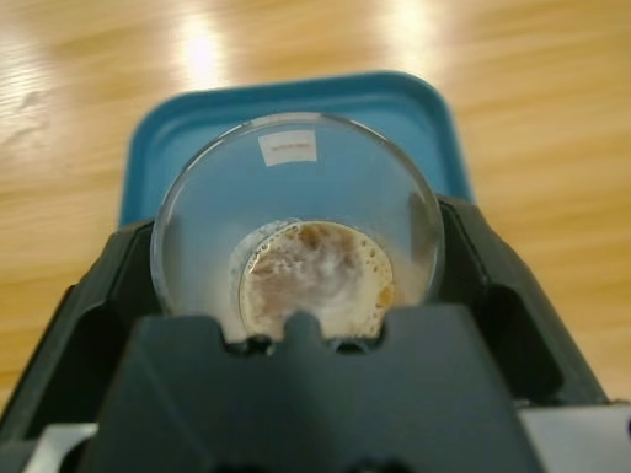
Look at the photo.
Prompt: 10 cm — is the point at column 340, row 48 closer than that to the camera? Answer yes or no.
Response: no

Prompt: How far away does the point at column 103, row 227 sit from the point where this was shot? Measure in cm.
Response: 18.9 cm

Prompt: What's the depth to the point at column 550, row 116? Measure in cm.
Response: 19.7 cm

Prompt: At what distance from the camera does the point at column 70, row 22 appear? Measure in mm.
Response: 249 mm

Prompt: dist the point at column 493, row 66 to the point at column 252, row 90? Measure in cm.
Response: 13.6 cm

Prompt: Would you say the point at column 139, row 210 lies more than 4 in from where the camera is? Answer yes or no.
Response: yes

